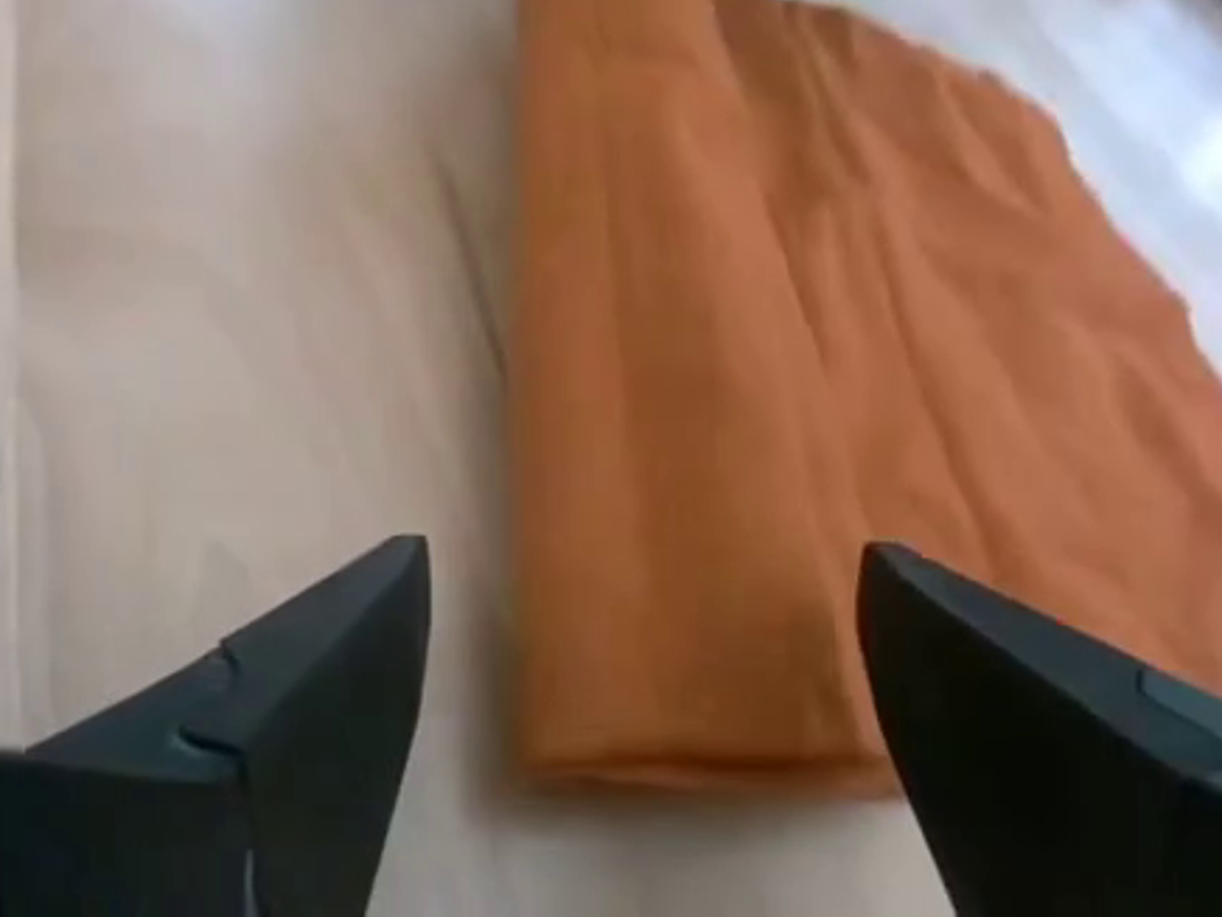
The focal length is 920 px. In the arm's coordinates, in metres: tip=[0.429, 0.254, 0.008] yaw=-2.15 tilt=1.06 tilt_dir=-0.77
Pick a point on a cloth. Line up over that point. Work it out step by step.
Cloth: pixel (853, 337)
Where the gripper would land: (621, 611)
Gap right in the picture ~ 0.061 m
Gap up in the picture ~ 0.078 m
Picture right, in the arm's axes = (cos(yaw), sin(yaw)) = (cos(-2.15), sin(-2.15)) = (-0.547, -0.837)
Picture up, in the arm's axes = (-sin(yaw), cos(yaw)) = (0.837, -0.547)
Move = gap right * picture right + gap up * picture up = 0.061 * (-0.547, -0.837) + 0.078 * (0.837, -0.547) = (0.032, -0.094) m
New position = tip + move = (0.429, 0.254) + (0.032, -0.094) = (0.461, 0.160) m
Length of the move = sqrt(0.032**2 + (-0.094)**2) = 0.099 m
Lined up to begin with (within 0.02 m)? 0.099 >= 0.02, so no
